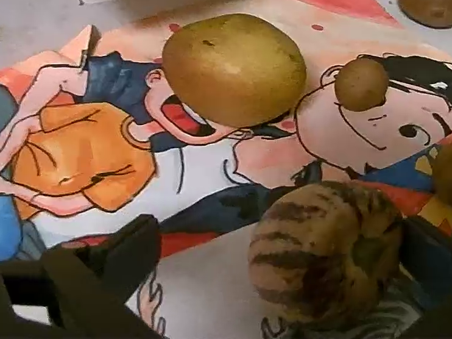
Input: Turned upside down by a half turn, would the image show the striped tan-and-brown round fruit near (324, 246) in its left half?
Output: yes
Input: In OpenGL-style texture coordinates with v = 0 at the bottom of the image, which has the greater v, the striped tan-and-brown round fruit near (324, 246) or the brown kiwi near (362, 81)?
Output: the brown kiwi
